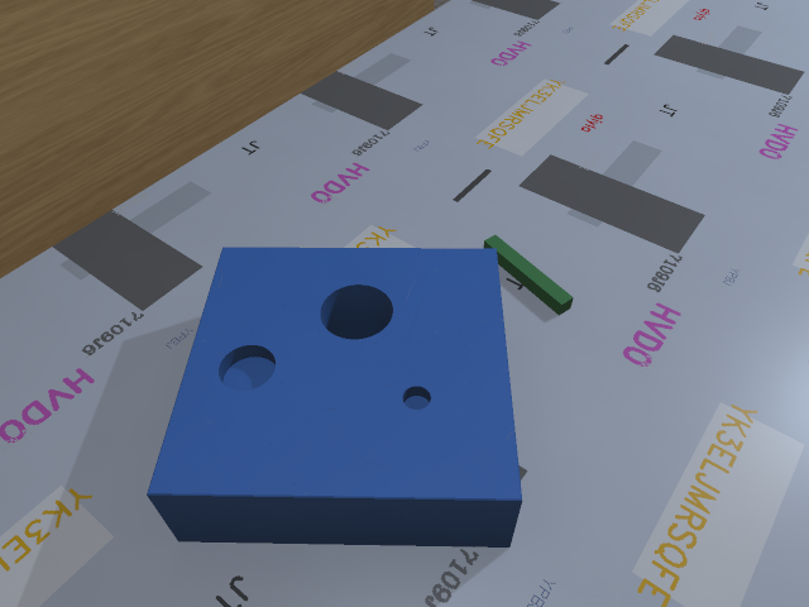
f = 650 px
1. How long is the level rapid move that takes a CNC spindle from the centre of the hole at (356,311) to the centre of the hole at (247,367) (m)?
0.06
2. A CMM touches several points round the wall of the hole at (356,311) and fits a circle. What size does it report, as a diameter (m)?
0.03
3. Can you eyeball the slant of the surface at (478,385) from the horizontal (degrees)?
0
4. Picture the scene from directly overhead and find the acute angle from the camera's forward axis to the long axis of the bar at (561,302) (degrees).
35
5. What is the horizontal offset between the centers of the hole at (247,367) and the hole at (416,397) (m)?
0.07
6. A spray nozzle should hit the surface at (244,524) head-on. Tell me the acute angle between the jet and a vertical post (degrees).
90
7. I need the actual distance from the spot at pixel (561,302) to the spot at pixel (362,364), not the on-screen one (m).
0.13
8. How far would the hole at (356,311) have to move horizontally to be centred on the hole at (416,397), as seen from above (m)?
0.05
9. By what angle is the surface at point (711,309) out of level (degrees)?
0
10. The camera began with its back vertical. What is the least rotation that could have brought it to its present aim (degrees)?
48
